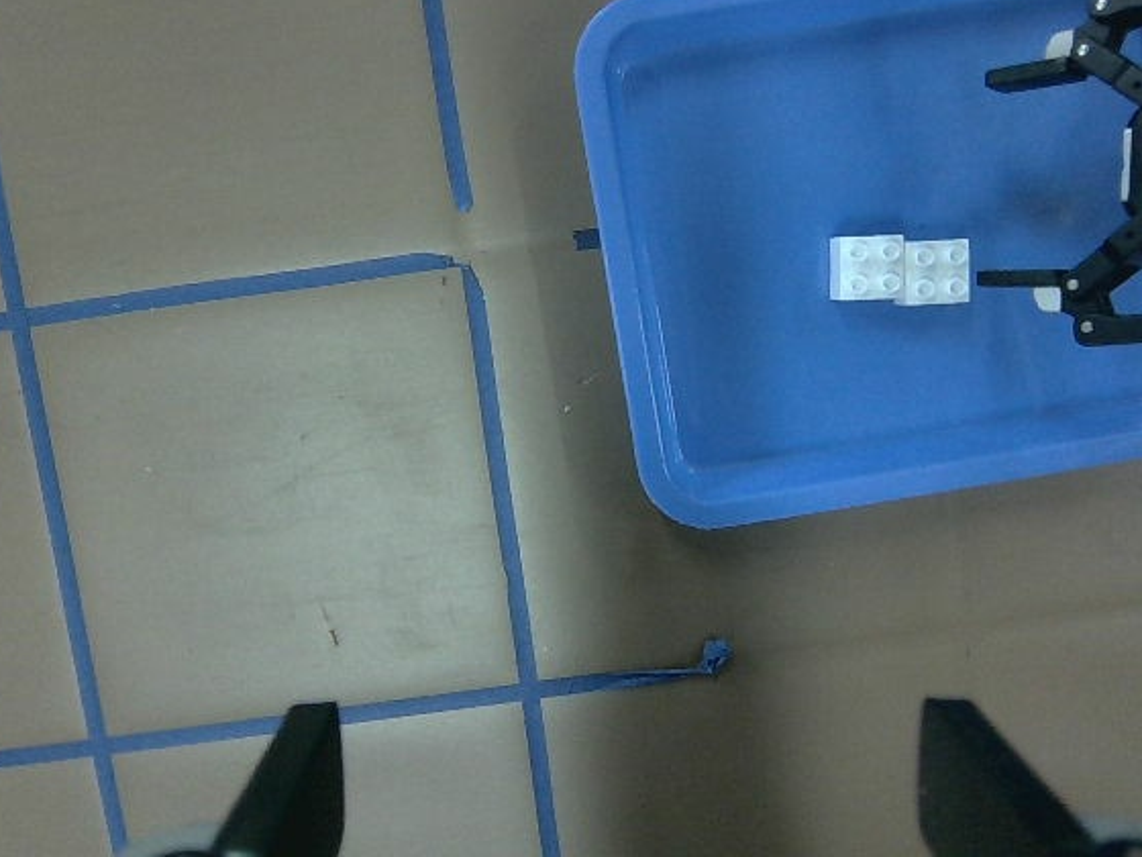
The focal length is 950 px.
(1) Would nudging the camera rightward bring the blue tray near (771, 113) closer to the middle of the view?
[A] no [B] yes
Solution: B
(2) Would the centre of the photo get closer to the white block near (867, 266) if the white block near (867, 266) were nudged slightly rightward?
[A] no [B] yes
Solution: A
